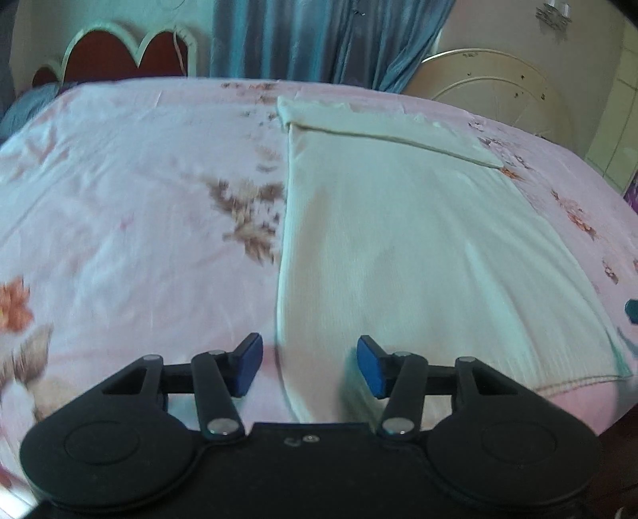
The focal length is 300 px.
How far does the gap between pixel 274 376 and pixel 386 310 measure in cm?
8.6

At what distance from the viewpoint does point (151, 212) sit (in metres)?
0.230

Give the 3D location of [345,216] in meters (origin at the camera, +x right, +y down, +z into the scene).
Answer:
(0.030, -0.049, 0.256)

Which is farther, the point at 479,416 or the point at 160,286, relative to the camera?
the point at 160,286

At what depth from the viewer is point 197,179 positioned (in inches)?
10.73

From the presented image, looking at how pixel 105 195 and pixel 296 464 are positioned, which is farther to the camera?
pixel 105 195

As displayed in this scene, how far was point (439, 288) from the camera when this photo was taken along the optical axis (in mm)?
215

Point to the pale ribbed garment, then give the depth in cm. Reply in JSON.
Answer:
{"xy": [419, 248], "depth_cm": 24.4}

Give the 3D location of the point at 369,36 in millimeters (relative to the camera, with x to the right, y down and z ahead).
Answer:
(342, -1391, 1323)

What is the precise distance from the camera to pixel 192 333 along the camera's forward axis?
16.6 centimetres

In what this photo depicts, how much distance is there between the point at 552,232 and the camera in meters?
0.325

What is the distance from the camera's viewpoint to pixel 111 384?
72mm

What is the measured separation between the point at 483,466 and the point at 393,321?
0.147 metres

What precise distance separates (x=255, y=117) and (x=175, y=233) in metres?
0.301

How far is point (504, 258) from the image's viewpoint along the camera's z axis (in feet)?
0.849

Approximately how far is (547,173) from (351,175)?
59.2 centimetres

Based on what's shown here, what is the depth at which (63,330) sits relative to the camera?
0.142 metres

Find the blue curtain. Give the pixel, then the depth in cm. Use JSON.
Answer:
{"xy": [319, 40], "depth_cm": 132.0}

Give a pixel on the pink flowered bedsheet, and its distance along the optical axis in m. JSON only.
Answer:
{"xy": [132, 192], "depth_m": 0.247}

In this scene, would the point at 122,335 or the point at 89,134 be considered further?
the point at 89,134
